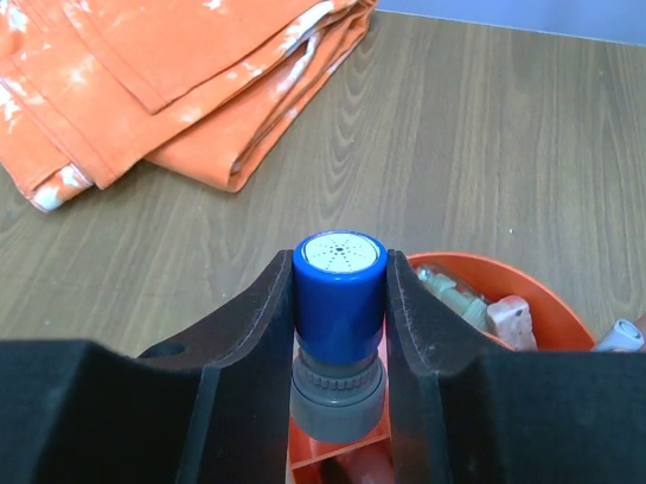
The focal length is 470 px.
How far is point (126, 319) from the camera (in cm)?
31.4
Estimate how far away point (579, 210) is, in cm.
34.9
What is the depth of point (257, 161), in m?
0.364
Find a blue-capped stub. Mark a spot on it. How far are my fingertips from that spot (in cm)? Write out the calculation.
Where the fingertips would meet: pixel (343, 263), depth ≈ 14.9 cm
Blue-capped stub: pixel (340, 265), depth ≈ 12.3 cm
Forward = object depth - fingertip depth = 12.3 - 14.9 = -2.6 cm
Right of the fingertips ≈ 0.0 cm
Down from the fingertips ≈ -0.3 cm
Distance = √(forward² + right² + down²) = √((-2.6)² + 0.0² + (-0.3)²) = 2.6 cm
